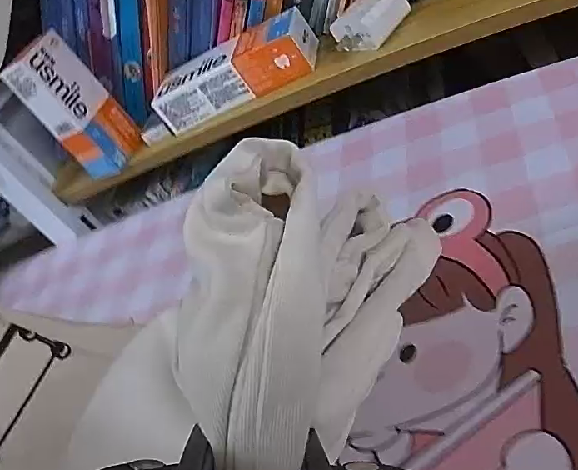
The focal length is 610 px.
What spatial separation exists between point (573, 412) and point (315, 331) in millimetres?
166

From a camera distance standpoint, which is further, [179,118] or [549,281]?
[179,118]

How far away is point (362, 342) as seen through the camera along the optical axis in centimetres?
13.6

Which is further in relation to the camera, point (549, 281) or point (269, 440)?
point (549, 281)

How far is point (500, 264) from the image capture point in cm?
30.7

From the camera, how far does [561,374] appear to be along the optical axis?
24.6 centimetres

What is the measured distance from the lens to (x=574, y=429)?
0.740 feet

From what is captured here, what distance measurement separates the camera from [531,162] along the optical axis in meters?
0.344

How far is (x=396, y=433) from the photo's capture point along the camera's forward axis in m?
0.273

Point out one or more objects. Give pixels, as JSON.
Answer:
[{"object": "cloth", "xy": [137, 386]}]

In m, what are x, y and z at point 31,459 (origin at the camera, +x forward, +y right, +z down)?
(0.244, -0.113, 0.098)

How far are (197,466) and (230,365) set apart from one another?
2.9 centimetres

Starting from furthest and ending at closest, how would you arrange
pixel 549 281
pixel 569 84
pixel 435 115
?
pixel 435 115 > pixel 569 84 > pixel 549 281

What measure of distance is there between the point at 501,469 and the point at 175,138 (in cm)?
40.7

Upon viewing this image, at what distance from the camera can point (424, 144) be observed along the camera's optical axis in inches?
16.09

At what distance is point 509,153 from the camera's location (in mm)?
359

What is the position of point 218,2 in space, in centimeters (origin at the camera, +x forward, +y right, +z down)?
(50.5, -5.8, -20.0)

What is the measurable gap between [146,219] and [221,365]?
454 mm
